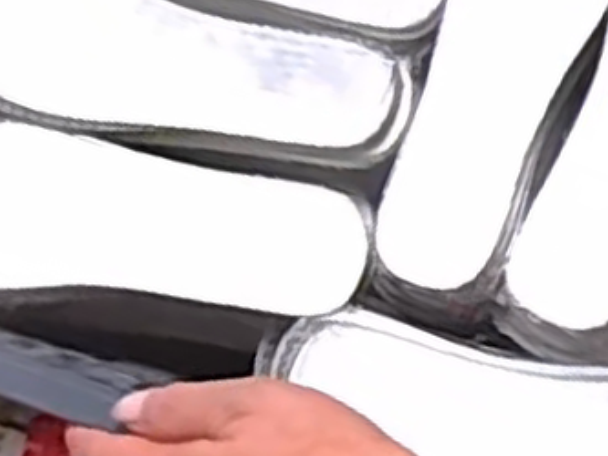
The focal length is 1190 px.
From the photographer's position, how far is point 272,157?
539 mm

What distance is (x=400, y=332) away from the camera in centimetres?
50.9

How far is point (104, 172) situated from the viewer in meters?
0.547

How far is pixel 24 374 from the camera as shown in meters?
0.473

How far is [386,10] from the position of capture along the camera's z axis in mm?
539

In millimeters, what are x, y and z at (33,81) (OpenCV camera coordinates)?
(-117, -66, 551)

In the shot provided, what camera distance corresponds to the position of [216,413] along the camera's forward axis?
0.417 meters

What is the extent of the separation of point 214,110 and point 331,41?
0.198 feet

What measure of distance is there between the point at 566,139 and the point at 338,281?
12.1 centimetres

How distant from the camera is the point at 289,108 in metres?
0.533

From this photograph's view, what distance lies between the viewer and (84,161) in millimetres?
548

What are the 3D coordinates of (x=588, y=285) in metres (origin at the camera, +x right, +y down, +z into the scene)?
(0.121, 0.025, 0.499)

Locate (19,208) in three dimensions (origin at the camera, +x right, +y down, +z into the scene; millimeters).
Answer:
(-121, -9, 543)

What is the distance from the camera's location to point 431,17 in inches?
21.02

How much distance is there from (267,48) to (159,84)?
0.165 ft

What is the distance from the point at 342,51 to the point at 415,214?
8.2cm
